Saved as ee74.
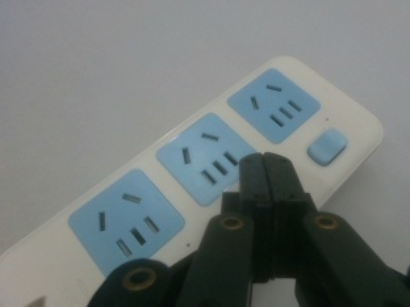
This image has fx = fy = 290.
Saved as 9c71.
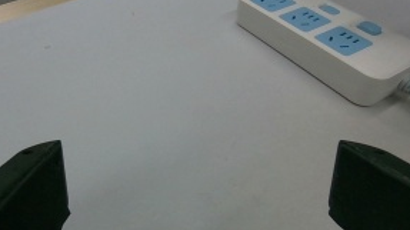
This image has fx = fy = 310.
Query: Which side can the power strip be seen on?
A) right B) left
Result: A) right
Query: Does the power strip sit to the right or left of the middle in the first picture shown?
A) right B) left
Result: A) right
